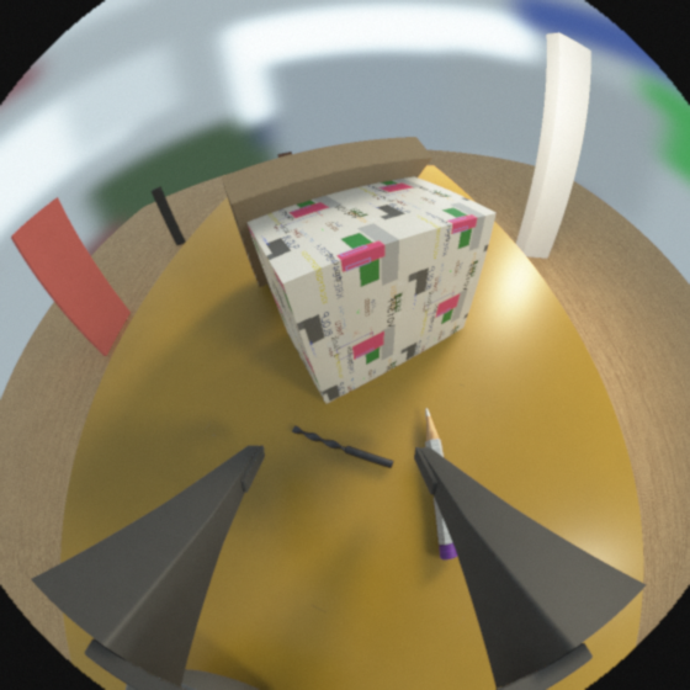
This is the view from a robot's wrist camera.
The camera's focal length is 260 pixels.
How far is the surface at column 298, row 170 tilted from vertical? 53°.
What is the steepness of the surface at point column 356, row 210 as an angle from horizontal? 0°.
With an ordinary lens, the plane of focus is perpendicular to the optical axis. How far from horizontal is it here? 38°.
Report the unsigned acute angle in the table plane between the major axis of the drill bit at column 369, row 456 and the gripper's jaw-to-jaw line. 22°.
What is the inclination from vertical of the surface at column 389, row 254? 0°.
